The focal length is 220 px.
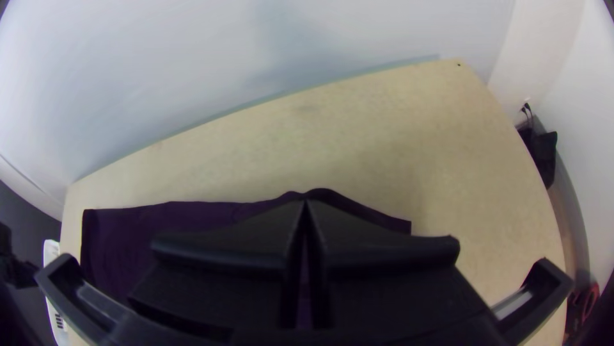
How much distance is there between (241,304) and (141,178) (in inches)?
17.02

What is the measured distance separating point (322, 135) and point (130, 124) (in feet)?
1.336

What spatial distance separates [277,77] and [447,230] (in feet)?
1.150

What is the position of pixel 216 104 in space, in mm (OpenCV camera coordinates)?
(-174, -80, 389)

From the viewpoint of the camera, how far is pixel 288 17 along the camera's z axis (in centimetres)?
28.9

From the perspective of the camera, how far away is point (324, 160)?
0.273 m

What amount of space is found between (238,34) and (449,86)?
341 mm

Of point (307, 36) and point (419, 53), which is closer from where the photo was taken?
point (307, 36)

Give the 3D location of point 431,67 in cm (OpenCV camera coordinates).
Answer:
(21.2, -13.6, 31.7)

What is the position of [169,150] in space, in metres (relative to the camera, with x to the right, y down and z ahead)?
(-0.256, 0.007, 0.349)

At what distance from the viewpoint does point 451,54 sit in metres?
0.399

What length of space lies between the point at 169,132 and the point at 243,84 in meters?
0.204

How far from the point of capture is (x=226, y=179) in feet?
0.951

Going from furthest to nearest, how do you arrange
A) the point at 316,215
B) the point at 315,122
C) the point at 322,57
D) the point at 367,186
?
1. the point at 322,57
2. the point at 315,122
3. the point at 367,186
4. the point at 316,215

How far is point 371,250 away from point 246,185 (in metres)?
0.258

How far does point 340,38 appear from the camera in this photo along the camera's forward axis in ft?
1.103

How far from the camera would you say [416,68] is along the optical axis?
0.321 m

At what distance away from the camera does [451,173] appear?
22.4 centimetres

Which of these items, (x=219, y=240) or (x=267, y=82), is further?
(x=267, y=82)

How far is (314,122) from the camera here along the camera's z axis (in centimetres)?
30.7

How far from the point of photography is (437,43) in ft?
1.211

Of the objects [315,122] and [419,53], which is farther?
[419,53]

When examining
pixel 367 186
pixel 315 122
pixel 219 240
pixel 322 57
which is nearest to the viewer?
pixel 219 240
